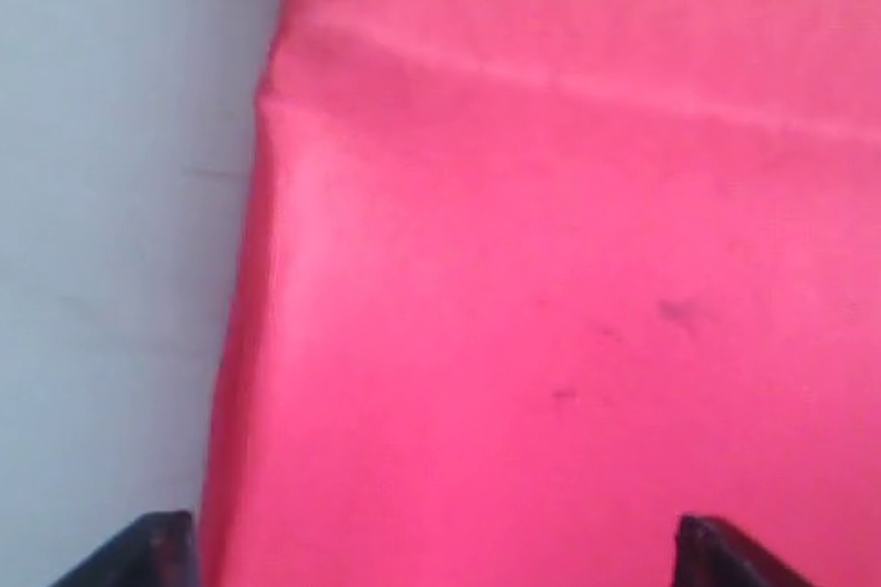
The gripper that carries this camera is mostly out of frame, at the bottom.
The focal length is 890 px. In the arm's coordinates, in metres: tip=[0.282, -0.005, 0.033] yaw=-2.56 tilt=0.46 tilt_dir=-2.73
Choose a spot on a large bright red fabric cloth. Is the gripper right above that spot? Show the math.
Large bright red fabric cloth: pixel (582, 309)
Where the gripper would land: (328, 421)
Gap right in the picture ≈ 0.052 m
Gap up in the picture ≈ 0.012 m
Picture right, in the arm's axes = (cos(yaw), sin(yaw)) = (cos(-2.56), sin(-2.56)) = (-0.836, -0.549)
Picture up, in the arm's axes = (-sin(yaw), cos(yaw)) = (0.549, -0.836)
Move = gap right · picture right + gap up · picture up = 0.052 · (-0.836, -0.549) + 0.012 · (0.549, -0.836) = (-0.037, -0.039) m
New position = tip + move = (0.282, -0.005) + (-0.037, -0.039) = (0.245, -0.044) m
Distance to move = √((-0.037)² + (-0.039)²) = 0.054 m
Lined up (within 0.02 m)? 0.054 ≥ 0.02, so no
